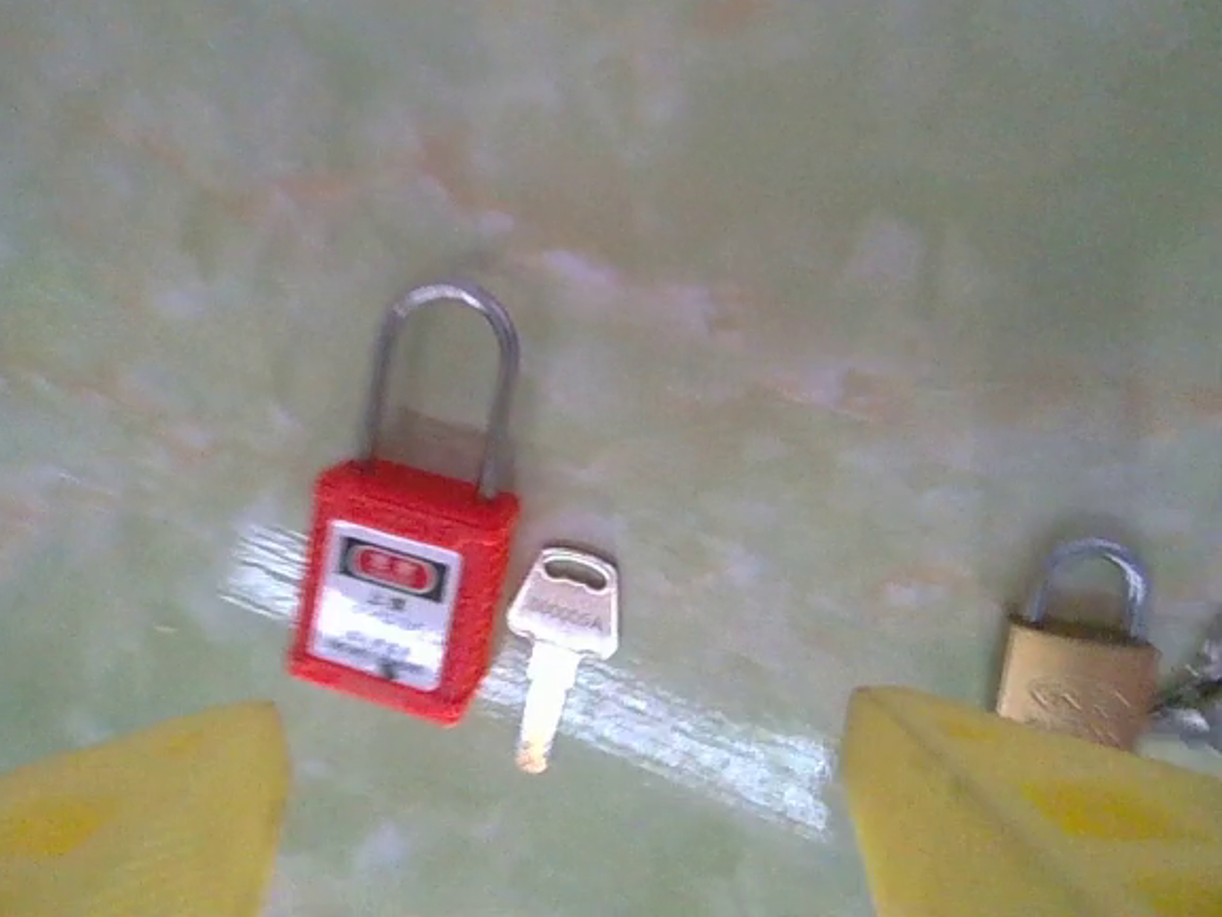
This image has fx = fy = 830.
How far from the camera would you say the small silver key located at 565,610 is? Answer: roughly 0.179 m
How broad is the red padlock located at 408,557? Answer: roughly 0.040 m
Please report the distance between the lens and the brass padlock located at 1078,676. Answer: roughly 0.150 m
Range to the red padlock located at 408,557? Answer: roughly 0.163 m
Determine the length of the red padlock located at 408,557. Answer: roughly 0.088 m
